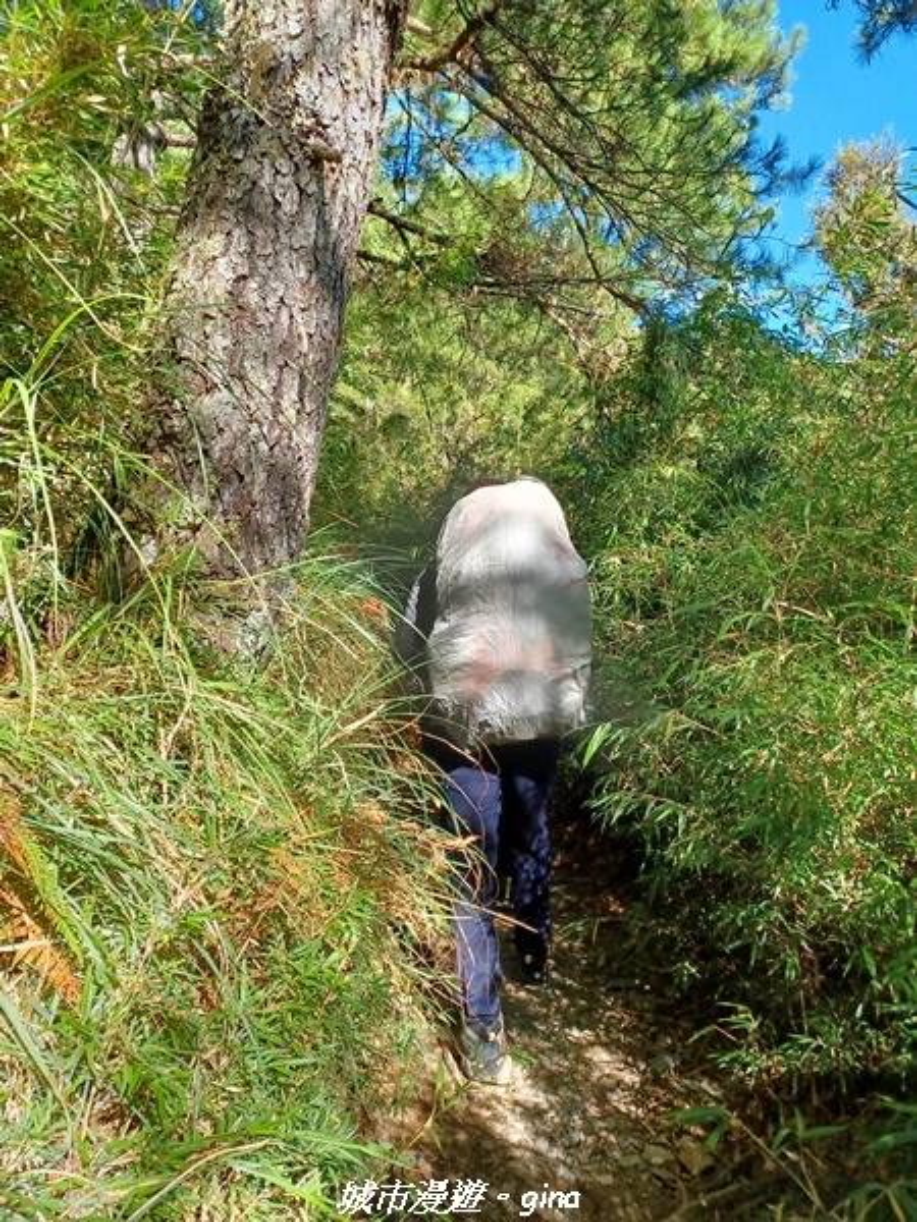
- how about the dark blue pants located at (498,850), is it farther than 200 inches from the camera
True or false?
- False.
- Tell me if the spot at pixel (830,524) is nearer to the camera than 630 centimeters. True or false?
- True.
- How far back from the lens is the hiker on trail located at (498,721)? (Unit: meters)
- The depth is 3.048 meters.
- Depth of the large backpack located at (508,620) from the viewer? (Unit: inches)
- Roughly 119.5 inches.
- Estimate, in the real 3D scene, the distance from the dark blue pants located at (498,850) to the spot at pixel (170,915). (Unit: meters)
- Looks like 1.554 meters.
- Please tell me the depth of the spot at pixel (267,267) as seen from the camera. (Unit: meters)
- It's roughly 2.625 meters from the lens.
